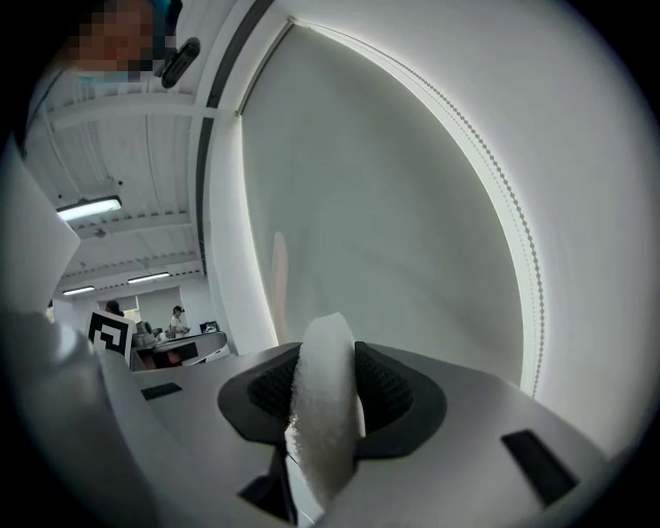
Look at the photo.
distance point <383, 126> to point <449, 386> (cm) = 31.9
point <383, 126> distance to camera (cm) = 20.0
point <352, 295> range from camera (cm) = 30.4
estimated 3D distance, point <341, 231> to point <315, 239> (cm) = 8.8
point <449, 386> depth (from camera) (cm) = 4.4
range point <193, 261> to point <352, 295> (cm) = 515.8
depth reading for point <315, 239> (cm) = 36.4
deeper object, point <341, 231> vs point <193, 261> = point <193, 261>
